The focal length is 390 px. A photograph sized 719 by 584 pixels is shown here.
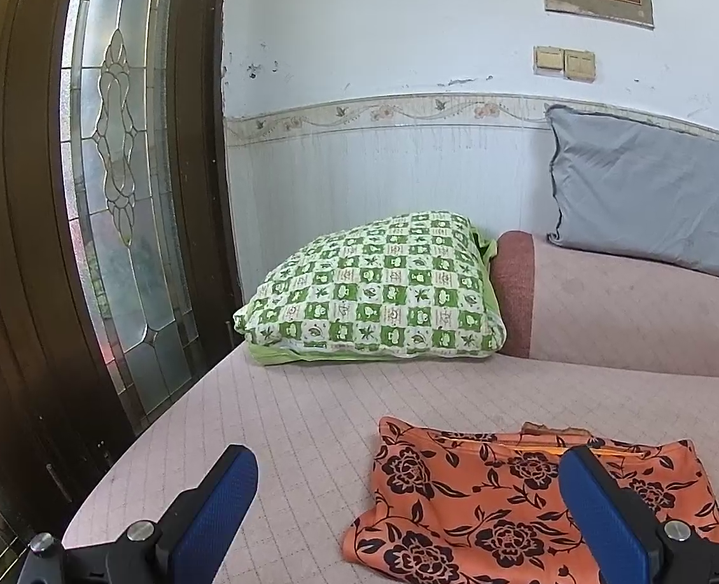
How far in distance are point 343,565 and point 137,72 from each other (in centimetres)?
115.9

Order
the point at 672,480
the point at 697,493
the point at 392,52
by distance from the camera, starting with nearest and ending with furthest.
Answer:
the point at 697,493
the point at 672,480
the point at 392,52

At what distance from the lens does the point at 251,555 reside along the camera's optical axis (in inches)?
13.88

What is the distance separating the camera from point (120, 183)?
2.751 feet

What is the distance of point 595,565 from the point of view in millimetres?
266

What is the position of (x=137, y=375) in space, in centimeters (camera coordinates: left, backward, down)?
(61.2, -92.7, 20.6)

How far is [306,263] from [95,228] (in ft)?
1.793

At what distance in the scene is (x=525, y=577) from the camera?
274mm

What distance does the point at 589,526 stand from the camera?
7.5 centimetres

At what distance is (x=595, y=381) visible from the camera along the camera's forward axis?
0.646m

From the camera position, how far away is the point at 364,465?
494mm

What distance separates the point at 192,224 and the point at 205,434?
2.408 ft

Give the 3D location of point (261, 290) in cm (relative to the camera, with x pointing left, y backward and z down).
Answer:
(20.4, -79.8, -0.6)

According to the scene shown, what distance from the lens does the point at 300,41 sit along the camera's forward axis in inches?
41.67

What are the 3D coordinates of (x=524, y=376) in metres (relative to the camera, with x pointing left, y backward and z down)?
(-0.315, -0.687, 0.158)

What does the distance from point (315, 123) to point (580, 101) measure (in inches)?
30.18

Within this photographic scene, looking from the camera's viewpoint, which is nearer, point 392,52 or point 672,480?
point 672,480

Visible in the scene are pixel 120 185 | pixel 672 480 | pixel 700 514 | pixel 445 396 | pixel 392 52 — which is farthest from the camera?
pixel 392 52

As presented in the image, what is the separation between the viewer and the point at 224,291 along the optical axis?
1.264 m

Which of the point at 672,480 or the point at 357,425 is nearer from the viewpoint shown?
the point at 672,480

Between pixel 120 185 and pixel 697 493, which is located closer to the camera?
pixel 697 493

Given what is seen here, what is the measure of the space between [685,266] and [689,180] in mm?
220

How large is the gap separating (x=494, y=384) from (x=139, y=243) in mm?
929
